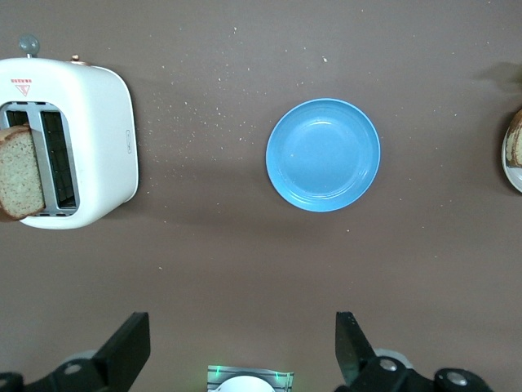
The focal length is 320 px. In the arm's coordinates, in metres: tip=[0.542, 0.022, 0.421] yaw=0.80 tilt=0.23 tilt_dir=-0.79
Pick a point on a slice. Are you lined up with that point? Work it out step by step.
Slice: at (22, 202)
Where the gripper would land: (258, 158)
Error right in the image: about -0.289 m
Error up in the image: about -0.010 m
Image right, in the arm's axes = (cos(yaw), sin(yaw)) = (cos(0.80), sin(0.80)) = (0.697, 0.717)
Image up, in the arm's axes = (-sin(yaw), cos(yaw)) = (-0.717, 0.697)
Move = error right * image right + error up * image up = -0.289 * (0.697, 0.717) + (-0.010) * (-0.717, 0.697) = (-0.194, -0.214) m
Target = tip + move = (0.542, 0.022) + (-0.194, -0.214) = (0.348, -0.192) m
Distance to move = sqrt((-0.194)^2 + (-0.214)^2) = 0.289 m
Lined up (within 0.02 m)? 0.289 >= 0.02, so no
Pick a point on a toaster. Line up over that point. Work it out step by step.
Toaster: at (75, 104)
Where the gripper would land: (258, 158)
Error right in the image: about -0.222 m
Error up in the image: about 0.104 m
Image right, in the arm's axes = (cos(yaw), sin(yaw)) = (cos(0.80), sin(0.80)) = (0.697, 0.717)
Image up, in the arm's axes = (-sin(yaw), cos(yaw)) = (-0.717, 0.697)
Move = error right * image right + error up * image up = -0.222 * (0.697, 0.717) + 0.104 * (-0.717, 0.697) = (-0.229, -0.087) m
Target = tip + move = (0.542, 0.022) + (-0.229, -0.087) = (0.313, -0.065) m
Distance to move = sqrt((-0.229)^2 + (-0.087)^2) = 0.245 m
Already lined up (within 0.02 m)? 0.245 >= 0.02, so no
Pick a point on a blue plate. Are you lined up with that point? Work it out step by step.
Blue plate: at (323, 150)
Where the gripper would land: (258, 158)
Error right in the image: about 0.115 m
Error up in the image: about 0.014 m
Image right, in the arm's axes = (cos(yaw), sin(yaw)) = (cos(0.80), sin(0.80)) = (0.697, 0.717)
Image up, in the arm's axes = (-sin(yaw), cos(yaw)) = (-0.717, 0.697)
Move = error right * image right + error up * image up = 0.115 * (0.697, 0.717) + 0.014 * (-0.717, 0.697) = (0.070, 0.092) m
Target = tip + move = (0.542, 0.022) + (0.070, 0.092) = (0.612, 0.114) m
Distance to move = sqrt(0.070^2 + 0.092^2) = 0.116 m
Lined up (within 0.02 m)? 0.116 >= 0.02, so no
